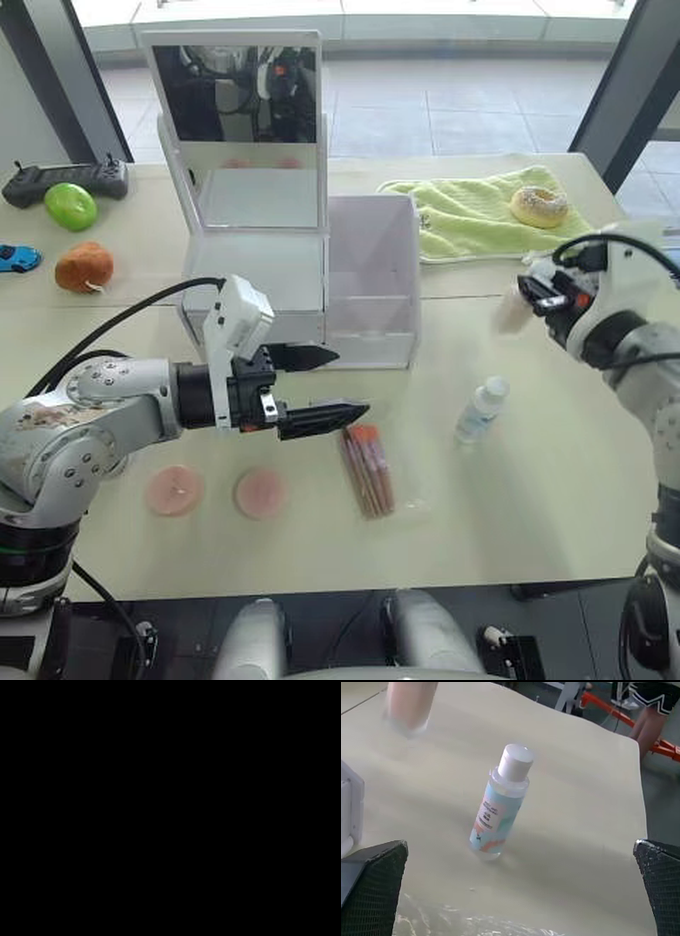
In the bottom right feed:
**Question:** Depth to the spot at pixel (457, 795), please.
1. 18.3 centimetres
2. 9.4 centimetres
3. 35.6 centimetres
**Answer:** 3.

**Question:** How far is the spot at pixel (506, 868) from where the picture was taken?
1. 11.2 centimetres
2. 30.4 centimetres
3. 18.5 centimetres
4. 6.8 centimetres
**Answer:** 2.

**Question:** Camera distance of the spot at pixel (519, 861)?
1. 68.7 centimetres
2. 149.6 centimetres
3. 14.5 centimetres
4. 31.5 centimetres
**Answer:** 4.

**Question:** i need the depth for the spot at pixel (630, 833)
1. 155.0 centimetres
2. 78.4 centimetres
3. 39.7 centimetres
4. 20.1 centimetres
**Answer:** 3.

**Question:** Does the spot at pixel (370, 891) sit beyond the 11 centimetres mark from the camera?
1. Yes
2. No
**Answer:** 2.

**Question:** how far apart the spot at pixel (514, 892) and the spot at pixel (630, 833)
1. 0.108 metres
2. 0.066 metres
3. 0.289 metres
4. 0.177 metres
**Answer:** 4.

